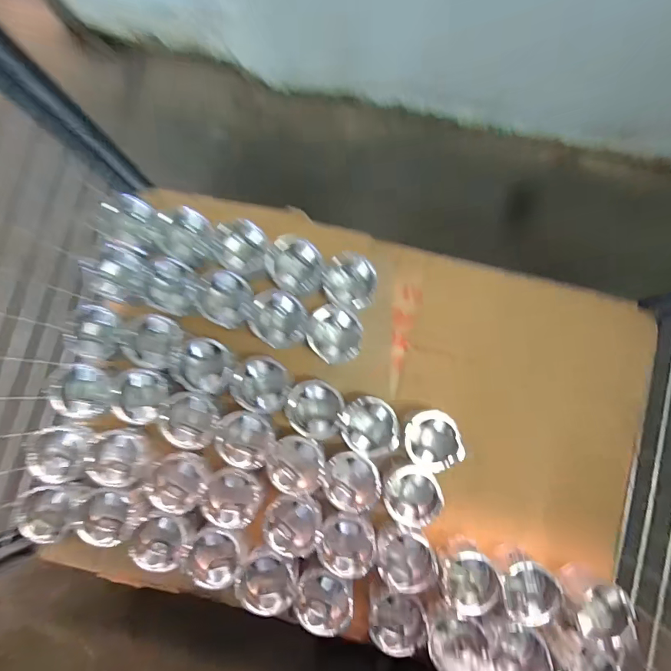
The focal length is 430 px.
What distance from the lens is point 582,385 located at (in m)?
0.820

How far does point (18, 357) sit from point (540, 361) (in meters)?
0.896

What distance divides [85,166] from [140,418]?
1.379 ft

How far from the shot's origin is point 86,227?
0.731m

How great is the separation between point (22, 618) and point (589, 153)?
5.578 ft

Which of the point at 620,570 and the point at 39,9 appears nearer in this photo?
the point at 620,570

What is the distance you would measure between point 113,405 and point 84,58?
35.86 inches

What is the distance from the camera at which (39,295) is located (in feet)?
2.156

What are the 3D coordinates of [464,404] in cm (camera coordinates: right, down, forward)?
(25.2, 13.4, 84.6)

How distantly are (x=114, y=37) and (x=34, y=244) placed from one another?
0.724 meters

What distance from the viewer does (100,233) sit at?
2.501 ft

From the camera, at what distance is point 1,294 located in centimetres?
59.6

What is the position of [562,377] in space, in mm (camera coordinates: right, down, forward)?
(434, 80, 827)

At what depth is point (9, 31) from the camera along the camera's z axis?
95.5cm

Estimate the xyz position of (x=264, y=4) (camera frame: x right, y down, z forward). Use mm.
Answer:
(-154, -717, 936)

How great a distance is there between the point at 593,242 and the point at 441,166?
0.445 m

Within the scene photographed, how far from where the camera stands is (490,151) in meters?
1.069

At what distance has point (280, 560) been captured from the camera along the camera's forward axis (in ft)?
2.273

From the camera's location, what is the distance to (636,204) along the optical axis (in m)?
1.026

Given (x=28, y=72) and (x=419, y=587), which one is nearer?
(x=28, y=72)

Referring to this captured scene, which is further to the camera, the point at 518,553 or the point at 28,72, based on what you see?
the point at 518,553

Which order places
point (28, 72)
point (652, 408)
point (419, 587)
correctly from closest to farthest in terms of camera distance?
point (28, 72), point (419, 587), point (652, 408)

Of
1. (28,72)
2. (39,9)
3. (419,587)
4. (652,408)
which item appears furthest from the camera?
(39,9)
